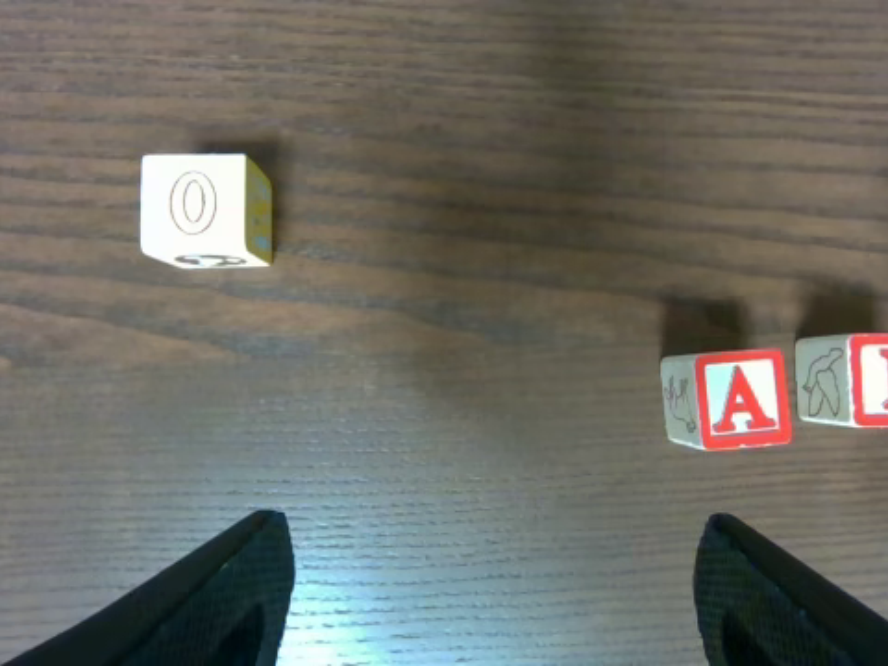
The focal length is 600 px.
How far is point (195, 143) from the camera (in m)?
0.208
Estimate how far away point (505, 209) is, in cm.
21.5
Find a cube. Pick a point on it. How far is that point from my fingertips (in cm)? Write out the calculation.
Where the fingertips would meet: at (484, 546), depth ≈ 9.5 cm
Cube: at (868, 370), depth ≈ 19.0 cm
Ahead = object depth − fingertip depth = 19.0 − 9.5 = 9.5 cm
Right of the fingertips ≈ 12.1 cm
Down from the fingertips ≈ -2.2 cm
Straight-line distance = √(ahead² + right² + down²) = √(9.5² + 12.1² + (-2.2)²) = 15.5 cm
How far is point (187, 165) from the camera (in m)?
0.178
